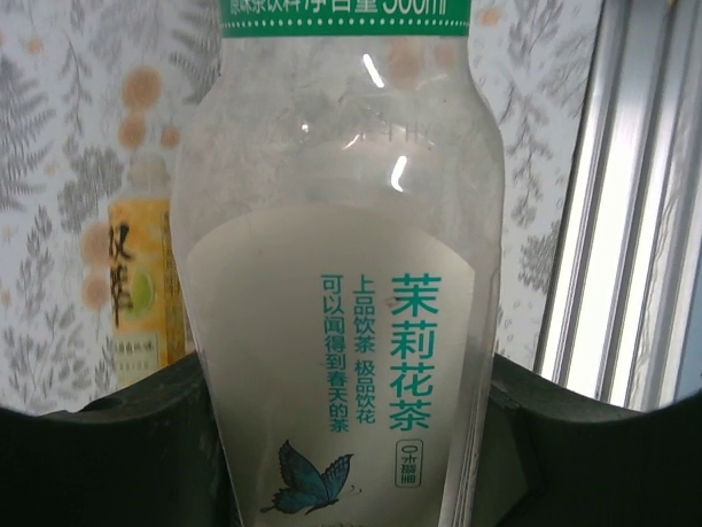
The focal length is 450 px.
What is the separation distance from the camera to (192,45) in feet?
1.301

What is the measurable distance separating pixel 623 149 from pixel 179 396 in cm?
35.3

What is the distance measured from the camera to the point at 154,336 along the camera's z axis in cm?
32.1

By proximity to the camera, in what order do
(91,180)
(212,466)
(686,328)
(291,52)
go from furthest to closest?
(91,180), (686,328), (212,466), (291,52)

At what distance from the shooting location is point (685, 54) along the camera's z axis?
0.322 meters

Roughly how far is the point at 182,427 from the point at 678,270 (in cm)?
35.3

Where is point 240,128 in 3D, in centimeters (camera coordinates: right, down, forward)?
(-1.7, -2.0, 6.7)

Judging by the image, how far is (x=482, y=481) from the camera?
0.273 feet

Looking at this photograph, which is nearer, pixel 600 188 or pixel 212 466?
pixel 212 466

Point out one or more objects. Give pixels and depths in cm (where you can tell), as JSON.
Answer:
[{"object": "yellow label", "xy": [138, 292], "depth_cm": 32.3}, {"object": "clear bottle", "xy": [338, 217]}]

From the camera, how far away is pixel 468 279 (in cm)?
6.5

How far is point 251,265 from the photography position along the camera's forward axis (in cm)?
6.7

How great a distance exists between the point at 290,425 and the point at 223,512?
3.2cm

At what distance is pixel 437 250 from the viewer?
0.207 ft

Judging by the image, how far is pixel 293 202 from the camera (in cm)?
6.3

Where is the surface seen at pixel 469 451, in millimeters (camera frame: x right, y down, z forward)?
(21, 34, 81)

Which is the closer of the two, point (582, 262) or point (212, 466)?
point (212, 466)

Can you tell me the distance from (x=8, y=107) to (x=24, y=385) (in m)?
0.268
